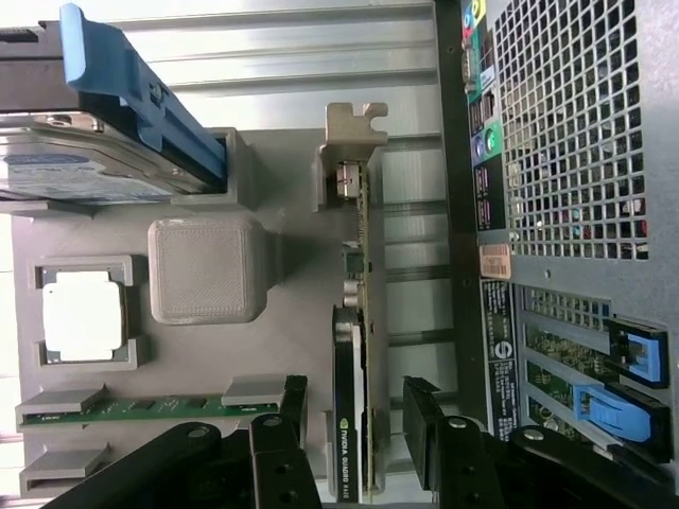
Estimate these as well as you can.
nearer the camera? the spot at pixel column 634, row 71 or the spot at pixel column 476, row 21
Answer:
spot at pixel column 634, row 71
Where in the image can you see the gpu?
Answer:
column 350, row 371
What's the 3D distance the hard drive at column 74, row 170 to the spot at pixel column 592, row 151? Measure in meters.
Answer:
0.177
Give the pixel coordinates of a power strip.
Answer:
not in view
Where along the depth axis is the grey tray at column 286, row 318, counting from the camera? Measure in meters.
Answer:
0.249
